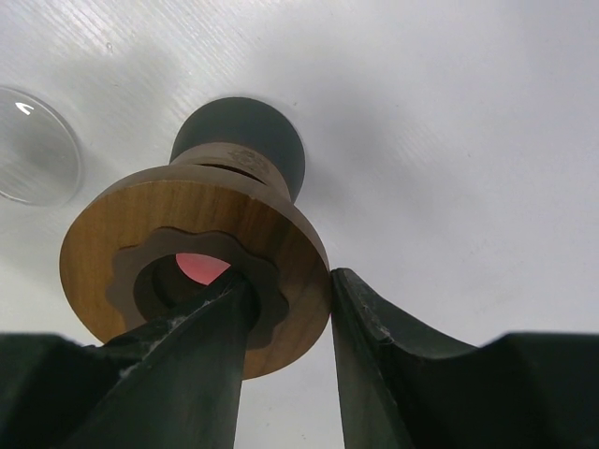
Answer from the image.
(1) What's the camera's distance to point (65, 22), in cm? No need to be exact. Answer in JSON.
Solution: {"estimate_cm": 22}
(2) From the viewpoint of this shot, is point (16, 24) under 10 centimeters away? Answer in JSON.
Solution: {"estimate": false}
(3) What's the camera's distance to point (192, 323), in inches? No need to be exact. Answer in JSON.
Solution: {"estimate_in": 3}
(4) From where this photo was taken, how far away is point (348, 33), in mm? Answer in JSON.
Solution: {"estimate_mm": 223}
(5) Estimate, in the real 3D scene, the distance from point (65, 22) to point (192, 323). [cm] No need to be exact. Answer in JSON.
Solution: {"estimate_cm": 23}
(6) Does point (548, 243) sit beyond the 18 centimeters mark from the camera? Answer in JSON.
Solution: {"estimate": true}
